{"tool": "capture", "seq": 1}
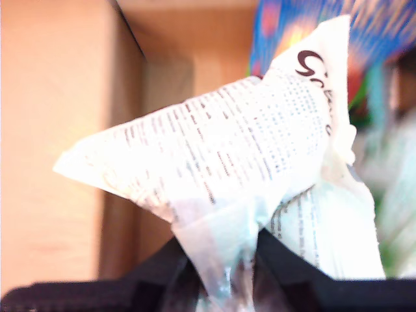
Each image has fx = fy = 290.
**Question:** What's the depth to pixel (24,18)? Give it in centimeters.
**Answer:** Maybe 18.3 centimetres.

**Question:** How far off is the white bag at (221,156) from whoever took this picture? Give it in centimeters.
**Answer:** I'd estimate 10.2 centimetres.

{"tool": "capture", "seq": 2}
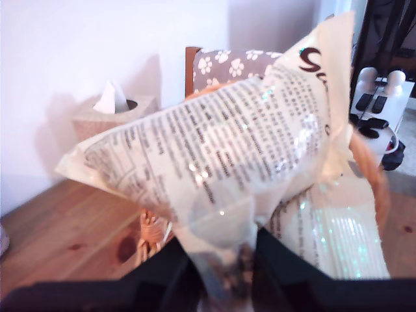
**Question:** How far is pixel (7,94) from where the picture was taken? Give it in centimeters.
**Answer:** Its depth is about 42.7 centimetres.

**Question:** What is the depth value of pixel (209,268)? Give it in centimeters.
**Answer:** I'd estimate 9.3 centimetres.

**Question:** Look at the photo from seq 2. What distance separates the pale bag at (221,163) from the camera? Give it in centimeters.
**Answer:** 9.4 centimetres or so.

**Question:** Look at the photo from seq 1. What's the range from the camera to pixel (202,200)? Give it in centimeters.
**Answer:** The camera is 9.7 centimetres from pixel (202,200).

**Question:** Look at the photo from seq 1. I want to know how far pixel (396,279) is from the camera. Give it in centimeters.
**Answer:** Maybe 5.7 centimetres.

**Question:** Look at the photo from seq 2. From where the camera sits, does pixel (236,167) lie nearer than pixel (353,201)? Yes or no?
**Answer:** yes

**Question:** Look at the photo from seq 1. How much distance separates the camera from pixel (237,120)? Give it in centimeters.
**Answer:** It's about 10.9 centimetres away.

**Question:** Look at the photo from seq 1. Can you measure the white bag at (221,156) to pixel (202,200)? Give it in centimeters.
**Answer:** That's roughly 1.7 centimetres.

